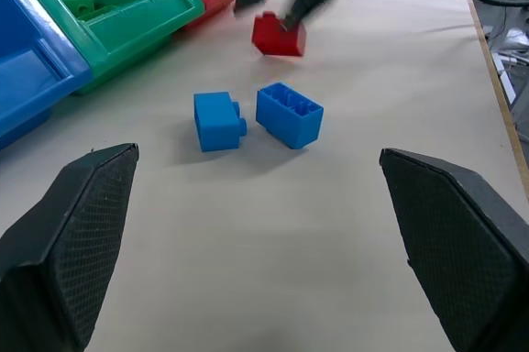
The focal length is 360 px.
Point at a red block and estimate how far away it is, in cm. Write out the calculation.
Pixel: (278, 35)
Edges: (253, 31), (304, 38)
Size in pixels = √((304 − 253)² + (38 − 31)²) = 51 px
True size ≈ 3.8 cm
Distance = focal length × true size / size in pixels = 360 × 3.8 / 51 = 26.8 cm
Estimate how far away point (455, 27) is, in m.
0.336
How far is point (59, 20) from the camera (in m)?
0.181
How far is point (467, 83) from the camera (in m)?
0.248
